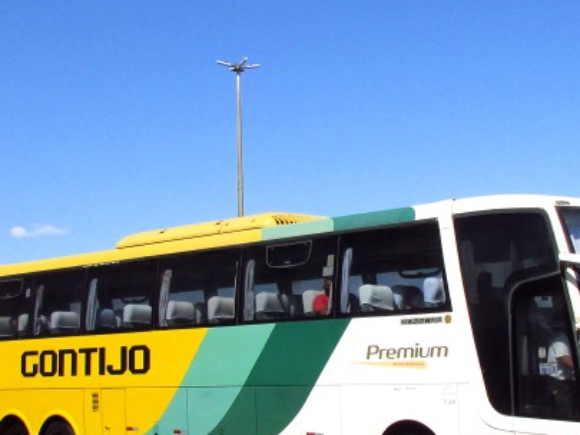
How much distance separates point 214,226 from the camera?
16.8 metres

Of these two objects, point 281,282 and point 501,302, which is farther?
point 281,282

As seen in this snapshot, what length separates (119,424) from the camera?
17.8 meters

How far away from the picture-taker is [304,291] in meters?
14.9

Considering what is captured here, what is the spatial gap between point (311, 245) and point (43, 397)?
6.56 metres

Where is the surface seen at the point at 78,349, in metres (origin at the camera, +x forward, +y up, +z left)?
(18.51, -2.09, 3.34)

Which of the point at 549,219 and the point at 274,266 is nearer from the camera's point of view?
the point at 549,219

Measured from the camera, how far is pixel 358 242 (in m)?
14.3

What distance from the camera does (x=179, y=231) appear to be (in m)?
17.5

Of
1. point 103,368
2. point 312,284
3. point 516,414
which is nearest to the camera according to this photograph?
point 516,414

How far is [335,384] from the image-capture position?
14.3 meters

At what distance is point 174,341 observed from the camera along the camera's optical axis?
55.1 ft

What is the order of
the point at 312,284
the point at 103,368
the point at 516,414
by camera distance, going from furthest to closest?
the point at 103,368 → the point at 312,284 → the point at 516,414

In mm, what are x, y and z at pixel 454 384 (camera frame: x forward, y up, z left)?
(12838, -1859, -1833)

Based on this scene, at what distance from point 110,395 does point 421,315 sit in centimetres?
646

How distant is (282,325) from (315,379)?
0.93 m

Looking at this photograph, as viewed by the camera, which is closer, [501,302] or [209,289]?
[501,302]

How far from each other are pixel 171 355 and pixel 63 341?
2.75 meters

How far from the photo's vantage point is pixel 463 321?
12.8 meters

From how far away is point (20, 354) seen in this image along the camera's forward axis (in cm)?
1964

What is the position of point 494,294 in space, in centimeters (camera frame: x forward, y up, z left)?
(1254, -83, -223)

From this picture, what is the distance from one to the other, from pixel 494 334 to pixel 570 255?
4.20ft

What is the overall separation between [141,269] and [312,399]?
4167 mm
